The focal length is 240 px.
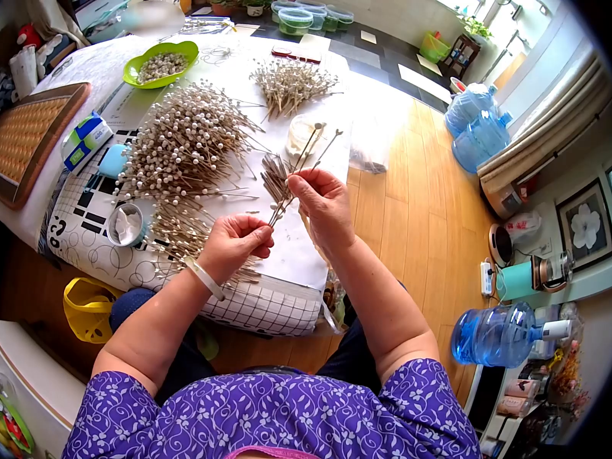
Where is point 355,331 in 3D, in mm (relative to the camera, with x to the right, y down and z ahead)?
(96, 189, 405)

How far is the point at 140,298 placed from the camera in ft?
0.959

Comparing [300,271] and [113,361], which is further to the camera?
[300,271]

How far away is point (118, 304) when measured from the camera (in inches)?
10.76

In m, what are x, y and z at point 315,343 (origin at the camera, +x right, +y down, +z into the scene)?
(0.040, 0.389, 0.739)

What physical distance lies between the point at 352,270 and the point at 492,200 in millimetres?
1347

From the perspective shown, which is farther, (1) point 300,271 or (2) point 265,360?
(2) point 265,360

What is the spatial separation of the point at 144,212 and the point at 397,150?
3.741 feet

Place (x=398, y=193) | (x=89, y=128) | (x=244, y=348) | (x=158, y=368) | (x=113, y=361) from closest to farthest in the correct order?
(x=113, y=361) → (x=158, y=368) → (x=89, y=128) → (x=244, y=348) → (x=398, y=193)

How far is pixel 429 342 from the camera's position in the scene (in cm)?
28.3

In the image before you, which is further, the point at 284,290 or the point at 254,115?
the point at 254,115

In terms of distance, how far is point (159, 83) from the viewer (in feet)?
1.481

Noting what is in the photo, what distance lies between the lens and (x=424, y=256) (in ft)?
3.085

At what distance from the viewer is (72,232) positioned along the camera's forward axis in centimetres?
32.2

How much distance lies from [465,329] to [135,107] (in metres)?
1.435

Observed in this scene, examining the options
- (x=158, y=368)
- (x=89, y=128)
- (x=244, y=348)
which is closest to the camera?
(x=158, y=368)

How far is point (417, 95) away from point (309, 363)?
1.784 meters

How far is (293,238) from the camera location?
0.429 m

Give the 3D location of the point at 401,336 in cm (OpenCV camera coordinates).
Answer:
(14.0, 15.1, 29.0)

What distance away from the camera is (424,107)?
4.389ft

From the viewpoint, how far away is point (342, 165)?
1.699 feet

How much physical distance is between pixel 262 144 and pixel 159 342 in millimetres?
415

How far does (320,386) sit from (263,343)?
53.4cm
